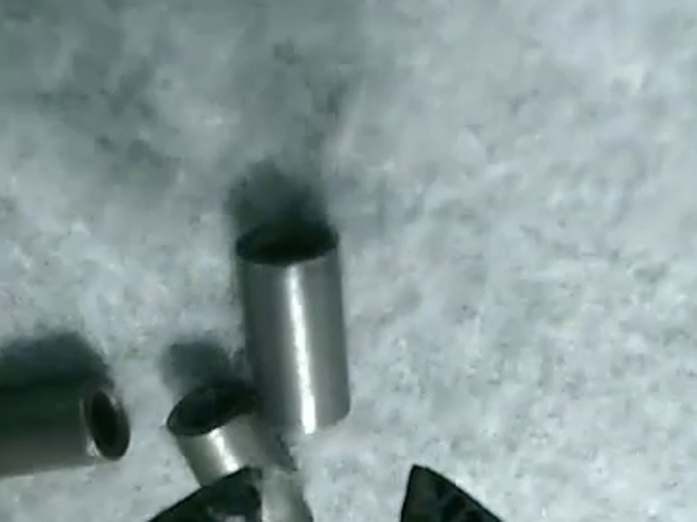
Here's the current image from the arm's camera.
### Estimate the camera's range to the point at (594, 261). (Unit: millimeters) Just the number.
145

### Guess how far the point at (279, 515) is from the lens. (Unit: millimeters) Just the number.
163

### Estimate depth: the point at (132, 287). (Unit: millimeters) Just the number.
156

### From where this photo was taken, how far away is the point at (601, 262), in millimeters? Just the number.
145

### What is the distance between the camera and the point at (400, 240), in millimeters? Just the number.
147

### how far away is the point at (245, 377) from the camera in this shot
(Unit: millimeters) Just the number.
162

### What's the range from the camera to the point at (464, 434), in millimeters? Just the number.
164

